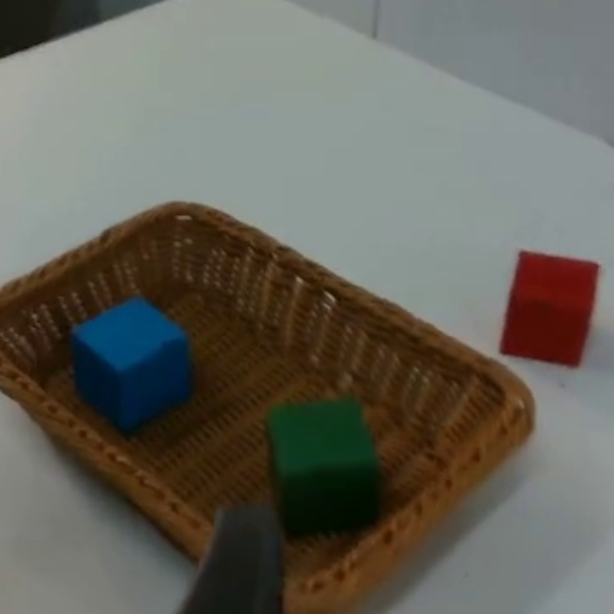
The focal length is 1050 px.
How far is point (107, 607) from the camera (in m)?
0.53
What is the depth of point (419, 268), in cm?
73.9
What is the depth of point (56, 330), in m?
0.66
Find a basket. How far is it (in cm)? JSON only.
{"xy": [280, 333], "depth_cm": 66.0}
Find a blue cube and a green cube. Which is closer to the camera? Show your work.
Blue cube: at (131, 356), depth ≈ 58.8 cm
Green cube: at (326, 480), depth ≈ 52.0 cm
Compare the depths: 52.0 < 58.8
Closer: green cube
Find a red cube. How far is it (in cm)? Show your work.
Location: (552, 295)
Edges: (540, 360), (559, 258)
Size in the image = sqrt((559 - 540)^2 + (360 - 258)^2) = 104 px
True size ≈ 6.4 cm
Depth = focal length * true size / size in the image = 1050 * 6.4 / 104 = 64.6 cm
